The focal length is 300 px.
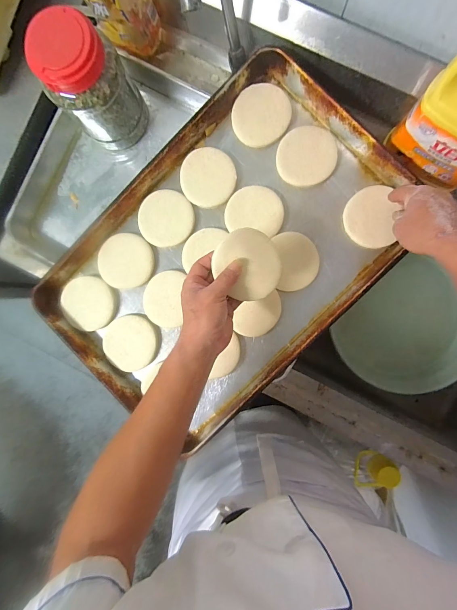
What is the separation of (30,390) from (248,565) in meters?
1.771

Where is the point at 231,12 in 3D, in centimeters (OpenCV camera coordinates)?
(0.4, -46.1, 46.7)

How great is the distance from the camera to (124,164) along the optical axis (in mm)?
614

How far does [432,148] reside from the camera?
45.6 cm

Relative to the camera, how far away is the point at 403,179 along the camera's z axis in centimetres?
48.1

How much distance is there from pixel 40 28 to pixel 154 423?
0.561m

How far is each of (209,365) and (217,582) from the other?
8.16 inches

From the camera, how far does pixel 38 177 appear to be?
0.589m

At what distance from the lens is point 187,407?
1.210 feet

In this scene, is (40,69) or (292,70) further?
(292,70)

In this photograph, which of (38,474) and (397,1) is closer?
(397,1)

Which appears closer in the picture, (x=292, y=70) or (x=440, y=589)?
(x=440, y=589)

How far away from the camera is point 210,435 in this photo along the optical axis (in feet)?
1.684

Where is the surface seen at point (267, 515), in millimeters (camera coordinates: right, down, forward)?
(45, 241, 341)

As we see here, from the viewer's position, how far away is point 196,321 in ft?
1.214

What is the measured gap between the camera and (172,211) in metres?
0.535

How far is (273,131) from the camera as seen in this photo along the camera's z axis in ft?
1.716

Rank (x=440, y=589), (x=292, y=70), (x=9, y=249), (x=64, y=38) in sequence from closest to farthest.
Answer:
(x=440, y=589), (x=64, y=38), (x=292, y=70), (x=9, y=249)

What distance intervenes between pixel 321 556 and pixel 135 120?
689 mm

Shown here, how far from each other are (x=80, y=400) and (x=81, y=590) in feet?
4.784

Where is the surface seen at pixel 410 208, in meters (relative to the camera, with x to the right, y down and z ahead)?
(0.245, -0.130, 0.399)

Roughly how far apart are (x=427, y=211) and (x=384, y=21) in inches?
13.29

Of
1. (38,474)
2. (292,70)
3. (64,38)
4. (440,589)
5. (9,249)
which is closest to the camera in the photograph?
(440,589)
